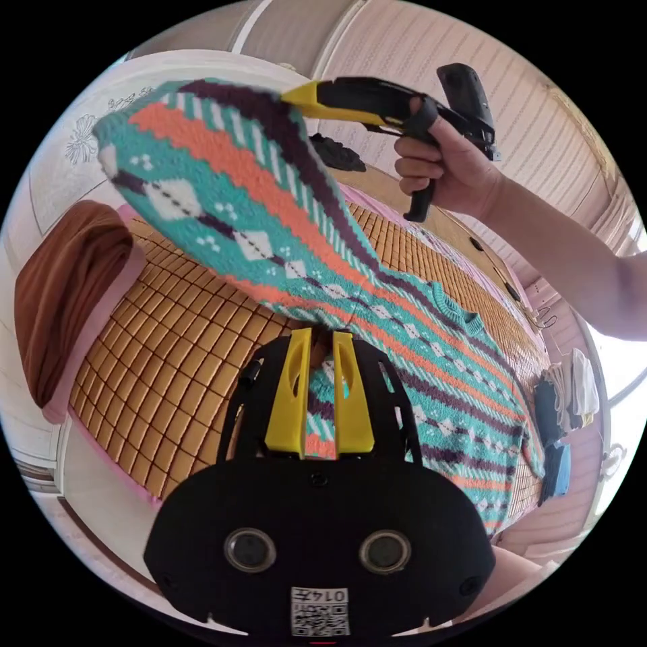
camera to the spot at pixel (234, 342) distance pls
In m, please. 0.267 metres.
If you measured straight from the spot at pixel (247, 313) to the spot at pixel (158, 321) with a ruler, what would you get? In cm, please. 15.8 centimetres.
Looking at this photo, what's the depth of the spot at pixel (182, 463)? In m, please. 0.163 metres.
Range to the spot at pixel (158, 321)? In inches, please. 9.4 inches.
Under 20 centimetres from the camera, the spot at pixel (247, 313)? No.
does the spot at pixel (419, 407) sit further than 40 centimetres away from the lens No.
